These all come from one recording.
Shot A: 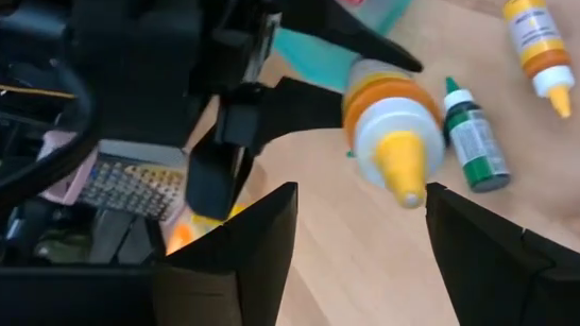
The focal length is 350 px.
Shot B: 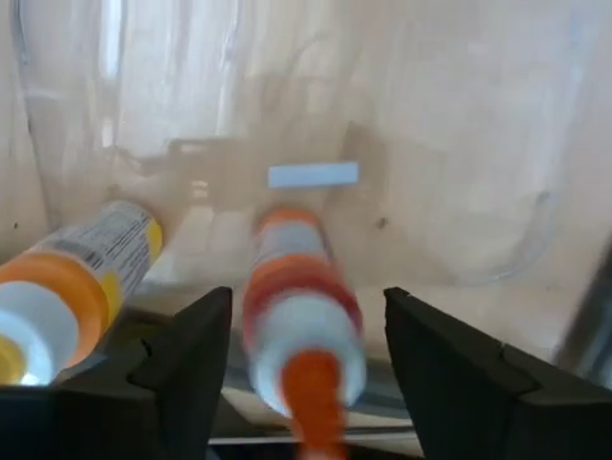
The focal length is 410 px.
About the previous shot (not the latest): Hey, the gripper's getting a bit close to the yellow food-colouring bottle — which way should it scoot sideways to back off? Left.
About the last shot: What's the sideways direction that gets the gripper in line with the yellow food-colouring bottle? Left.
